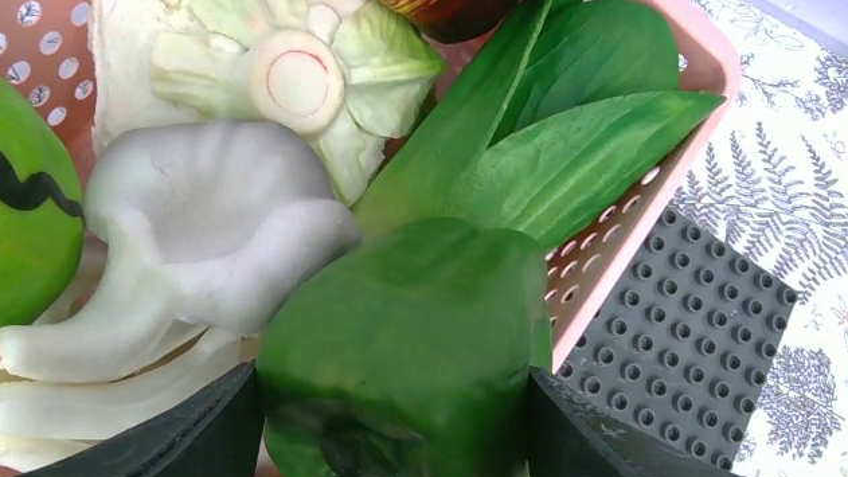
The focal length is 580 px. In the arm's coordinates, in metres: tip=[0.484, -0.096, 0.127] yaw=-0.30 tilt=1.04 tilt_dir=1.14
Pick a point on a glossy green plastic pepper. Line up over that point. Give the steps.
Glossy green plastic pepper: at (407, 337)
Spot straight below the gripper: (392, 379)
Gap right in the image: about -0.004 m
Gap up in the image: about 0.008 m
Image right, in the arm's axes = (cos(yaw), sin(yaw)) = (cos(-0.30), sin(-0.30)) = (0.955, -0.296)
Image up, in the arm's axes = (-sin(yaw), cos(yaw)) = (0.296, 0.955)
Move = gap right * image right + gap up * image up = -0.004 * (0.955, -0.296) + 0.008 * (0.296, 0.955) = (-0.001, 0.009) m
New position = tip + move = (0.484, -0.096) + (-0.001, 0.009) = (0.483, -0.087) m
Distance to move = sqrt((-0.001)^2 + 0.009^2) = 0.009 m
Lined up already (within 0.02 m)? 0.009 < 0.02, so yes
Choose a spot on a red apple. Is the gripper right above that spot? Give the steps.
Red apple: at (454, 8)
Spot straight below the gripper: (392, 379)
Gap right in the image: about 0.025 m
Gap up in the image: about 0.124 m
Image right, in the arm's axes = (cos(yaw), sin(yaw)) = (cos(-0.30), sin(-0.30)) = (0.955, -0.296)
Image up, in the arm's axes = (-sin(yaw), cos(yaw)) = (0.296, 0.955)
Move = gap right * image right + gap up * image up = 0.025 * (0.955, -0.296) + 0.124 * (0.296, 0.955) = (0.061, 0.111) m
New position = tip + move = (0.484, -0.096) + (0.061, 0.111) = (0.545, 0.015) m
Distance to move = sqrt(0.061^2 + 0.111^2) = 0.127 m
Lined up (within 0.02 m)? 0.127 >= 0.02, so no
